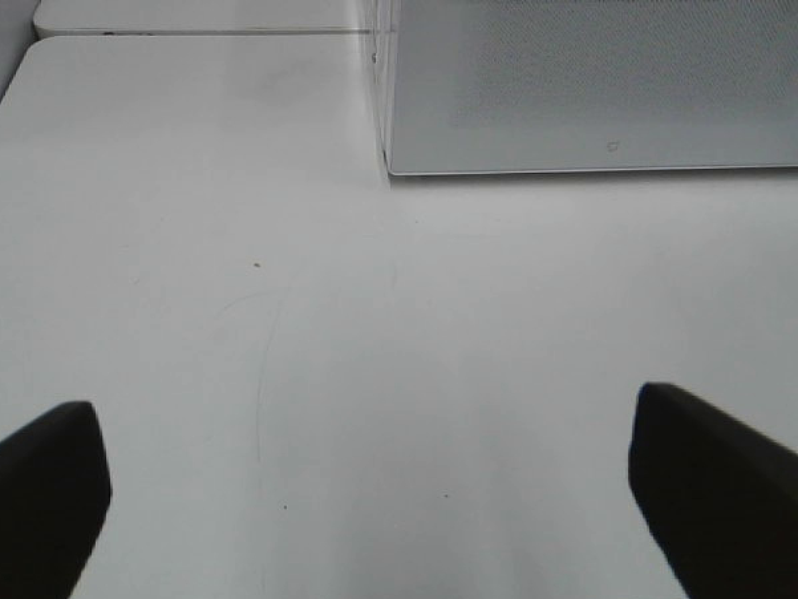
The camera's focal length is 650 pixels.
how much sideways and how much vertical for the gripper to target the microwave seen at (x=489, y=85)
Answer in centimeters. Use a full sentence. The planar move that aligns the end effector with the microwave is 9.3 cm right and 4.1 cm up.
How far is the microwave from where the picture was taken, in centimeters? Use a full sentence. The range from the camera to the microwave is 48.1 cm.
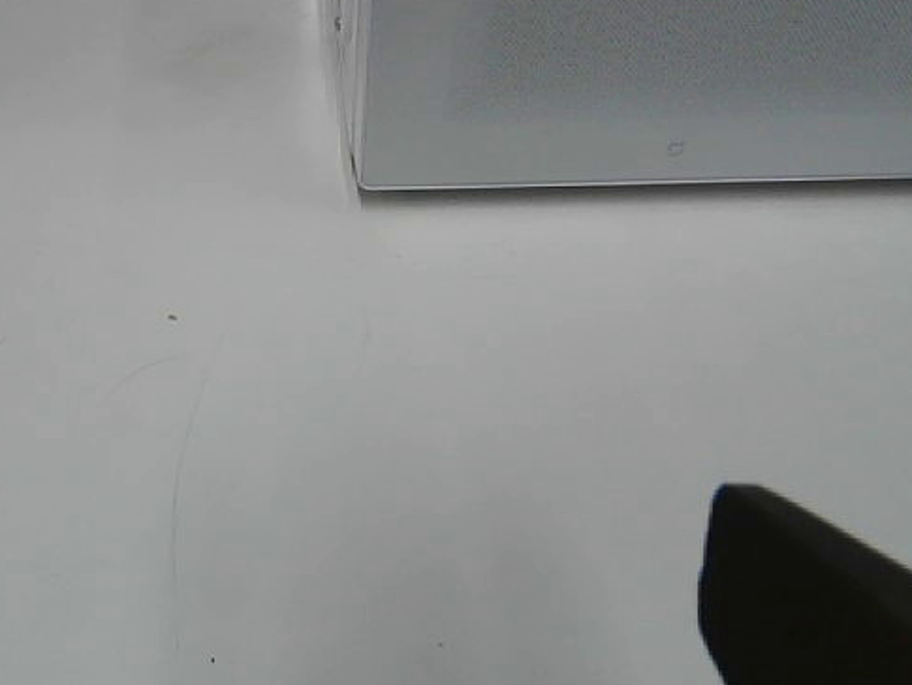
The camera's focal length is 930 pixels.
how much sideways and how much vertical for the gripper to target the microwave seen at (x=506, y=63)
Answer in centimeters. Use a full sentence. The planar move that aligns the end effector with the microwave is 9.6 cm right and 4.1 cm up.
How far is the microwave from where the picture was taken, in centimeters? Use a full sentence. The range from the camera to the microwave is 48.2 cm.
